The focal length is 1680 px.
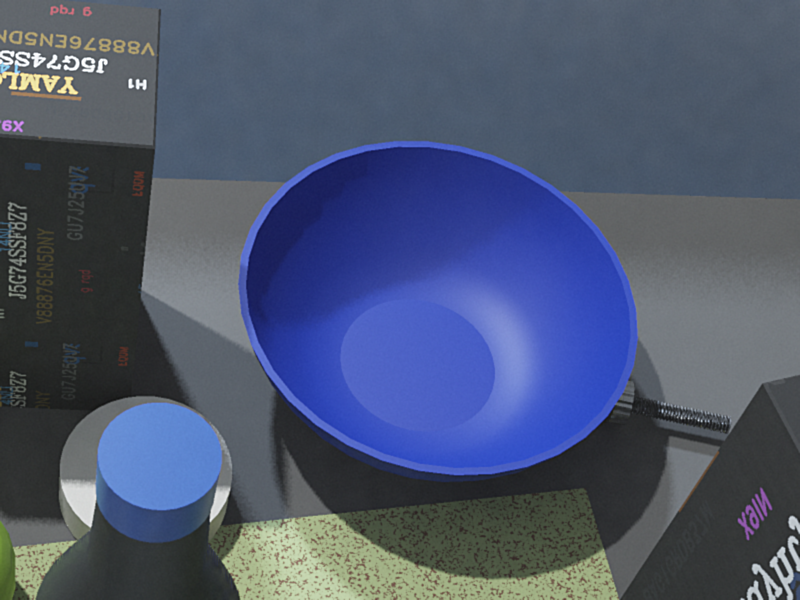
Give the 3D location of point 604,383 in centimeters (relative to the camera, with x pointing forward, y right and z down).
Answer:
(68.3, 8.3, 3.4)

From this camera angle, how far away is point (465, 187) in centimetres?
73.4

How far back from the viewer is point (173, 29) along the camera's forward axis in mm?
934

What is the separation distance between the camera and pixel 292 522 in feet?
2.18

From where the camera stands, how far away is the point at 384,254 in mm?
738

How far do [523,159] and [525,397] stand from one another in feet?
1.23

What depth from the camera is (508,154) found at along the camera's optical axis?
41.56 inches

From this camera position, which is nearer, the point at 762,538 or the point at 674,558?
the point at 762,538

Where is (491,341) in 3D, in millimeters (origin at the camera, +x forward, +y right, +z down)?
(731, 40, 18)

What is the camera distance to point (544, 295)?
730 mm

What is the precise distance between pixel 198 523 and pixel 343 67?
0.59m

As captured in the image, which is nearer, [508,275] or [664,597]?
[664,597]

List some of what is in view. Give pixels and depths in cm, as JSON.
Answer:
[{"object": "bolt", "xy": [665, 412], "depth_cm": 71.6}]

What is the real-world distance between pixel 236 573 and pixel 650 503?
0.18m

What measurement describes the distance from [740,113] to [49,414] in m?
0.54

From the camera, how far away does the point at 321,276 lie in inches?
28.43

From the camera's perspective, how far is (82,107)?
553 millimetres
